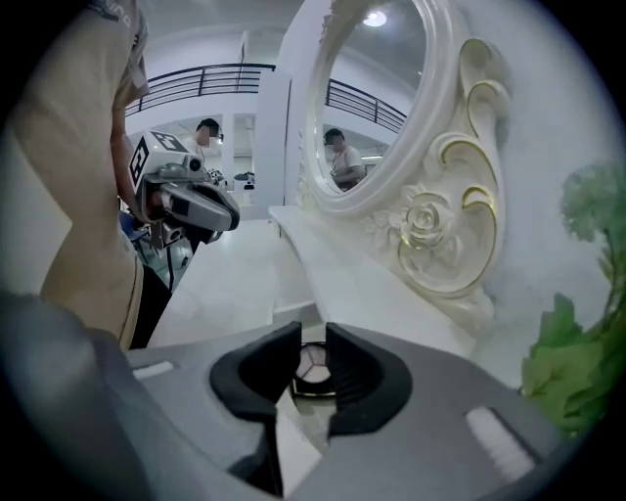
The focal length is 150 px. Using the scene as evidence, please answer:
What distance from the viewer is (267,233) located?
0.597 metres

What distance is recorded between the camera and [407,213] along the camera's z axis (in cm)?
17.1

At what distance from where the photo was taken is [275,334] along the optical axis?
81 millimetres

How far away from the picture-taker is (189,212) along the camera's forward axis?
13.6 cm

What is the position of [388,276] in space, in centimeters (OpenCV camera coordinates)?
(11.9, 4.3, 22.0)

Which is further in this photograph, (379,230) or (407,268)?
(379,230)

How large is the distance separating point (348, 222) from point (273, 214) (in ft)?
1.034

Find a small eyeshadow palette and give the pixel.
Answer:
[314, 373]

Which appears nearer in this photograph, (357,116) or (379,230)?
(379,230)

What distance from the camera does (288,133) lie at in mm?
996

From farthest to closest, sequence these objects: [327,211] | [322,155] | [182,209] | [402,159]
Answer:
[322,155], [327,211], [402,159], [182,209]

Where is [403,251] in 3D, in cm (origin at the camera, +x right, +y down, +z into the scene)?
(13.0, 0.3, 19.6)

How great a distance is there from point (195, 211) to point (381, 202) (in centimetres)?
26.2

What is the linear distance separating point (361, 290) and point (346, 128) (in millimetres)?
3833

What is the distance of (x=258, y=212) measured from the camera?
1248 millimetres

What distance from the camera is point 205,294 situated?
0.276m

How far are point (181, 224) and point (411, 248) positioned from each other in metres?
0.331

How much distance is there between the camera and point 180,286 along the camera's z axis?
0.281 m
